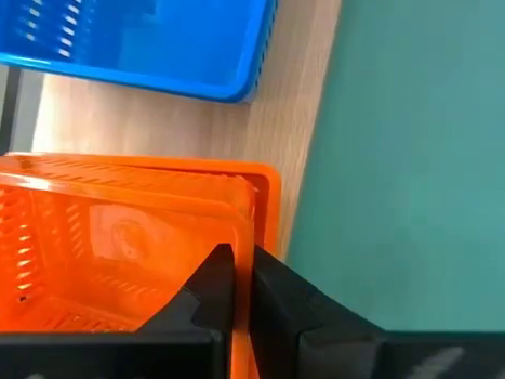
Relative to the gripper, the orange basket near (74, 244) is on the left.
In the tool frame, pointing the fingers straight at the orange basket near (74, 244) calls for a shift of 8 cm left and 3 cm down.
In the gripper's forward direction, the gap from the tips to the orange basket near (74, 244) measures 6 cm.
